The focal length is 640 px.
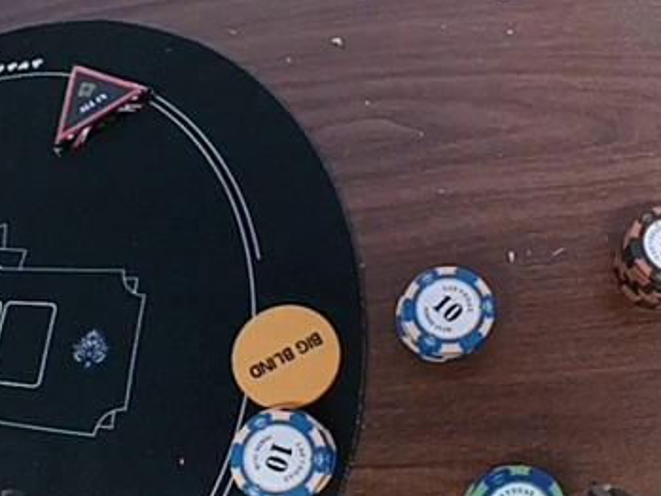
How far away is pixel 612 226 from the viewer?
29.8 cm

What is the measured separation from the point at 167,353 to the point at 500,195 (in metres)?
0.179

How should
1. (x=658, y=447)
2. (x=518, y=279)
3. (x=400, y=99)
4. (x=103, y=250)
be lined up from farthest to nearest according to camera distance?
(x=400, y=99) > (x=103, y=250) > (x=518, y=279) > (x=658, y=447)

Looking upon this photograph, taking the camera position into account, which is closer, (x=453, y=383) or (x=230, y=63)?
(x=453, y=383)

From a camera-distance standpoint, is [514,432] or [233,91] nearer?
[514,432]

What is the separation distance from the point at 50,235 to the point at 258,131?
13.0 centimetres

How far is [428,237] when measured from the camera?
0.308 meters

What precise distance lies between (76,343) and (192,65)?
0.184 meters

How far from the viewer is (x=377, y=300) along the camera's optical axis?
29.6 centimetres

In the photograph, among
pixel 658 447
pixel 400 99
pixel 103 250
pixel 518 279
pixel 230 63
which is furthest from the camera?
pixel 230 63

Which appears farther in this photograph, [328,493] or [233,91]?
[233,91]

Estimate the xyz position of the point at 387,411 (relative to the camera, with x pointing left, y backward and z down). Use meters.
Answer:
(-0.025, -0.272, 0.071)

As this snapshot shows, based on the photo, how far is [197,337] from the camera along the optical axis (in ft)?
0.969

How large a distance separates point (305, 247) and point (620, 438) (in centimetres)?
17.1

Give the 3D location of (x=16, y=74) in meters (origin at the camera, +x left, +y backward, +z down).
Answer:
(0.220, -0.400, -0.119)

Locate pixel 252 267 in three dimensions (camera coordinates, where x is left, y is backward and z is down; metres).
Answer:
(0.037, -0.309, 0.010)

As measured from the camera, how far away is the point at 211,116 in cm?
35.7

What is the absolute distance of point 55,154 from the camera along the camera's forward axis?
360 millimetres

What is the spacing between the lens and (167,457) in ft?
0.885

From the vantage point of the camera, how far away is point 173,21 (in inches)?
15.97

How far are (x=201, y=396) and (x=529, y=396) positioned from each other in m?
0.145

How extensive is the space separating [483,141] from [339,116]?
80 millimetres

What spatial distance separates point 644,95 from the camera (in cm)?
33.2
